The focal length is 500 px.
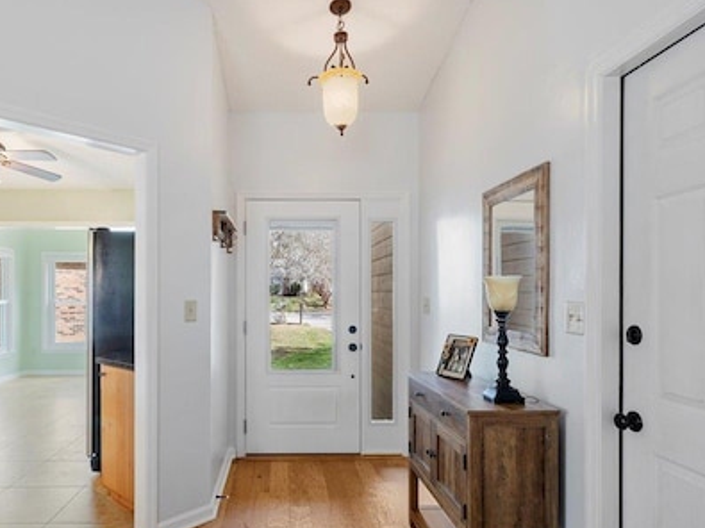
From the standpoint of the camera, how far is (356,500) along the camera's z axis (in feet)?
10.2

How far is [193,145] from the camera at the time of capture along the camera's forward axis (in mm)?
2790

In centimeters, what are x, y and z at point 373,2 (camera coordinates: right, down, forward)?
(9, -145, 296)

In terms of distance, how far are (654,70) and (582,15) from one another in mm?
385

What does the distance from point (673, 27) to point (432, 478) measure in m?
1.90

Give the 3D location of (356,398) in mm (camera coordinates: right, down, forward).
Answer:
(10, 1113, 4077)

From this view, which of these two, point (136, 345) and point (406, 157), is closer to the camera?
point (136, 345)

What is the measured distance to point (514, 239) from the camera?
2.43m

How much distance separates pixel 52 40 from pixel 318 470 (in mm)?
3156

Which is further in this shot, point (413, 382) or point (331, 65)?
point (331, 65)

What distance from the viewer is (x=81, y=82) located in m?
2.25

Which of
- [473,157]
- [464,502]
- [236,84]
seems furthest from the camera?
[236,84]

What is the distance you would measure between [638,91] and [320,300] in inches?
106

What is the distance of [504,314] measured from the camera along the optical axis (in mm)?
2176

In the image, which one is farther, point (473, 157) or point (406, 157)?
point (406, 157)

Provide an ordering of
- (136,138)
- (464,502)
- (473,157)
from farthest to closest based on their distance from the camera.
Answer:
1. (473,157)
2. (136,138)
3. (464,502)

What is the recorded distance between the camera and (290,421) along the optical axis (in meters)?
3.98

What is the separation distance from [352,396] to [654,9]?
10.4 feet

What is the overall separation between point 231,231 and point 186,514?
182 cm

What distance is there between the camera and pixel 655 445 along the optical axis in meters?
1.68

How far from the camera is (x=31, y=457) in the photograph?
3590mm

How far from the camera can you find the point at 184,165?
8.93 ft

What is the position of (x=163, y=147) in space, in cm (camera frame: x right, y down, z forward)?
(-102, -62, 261)
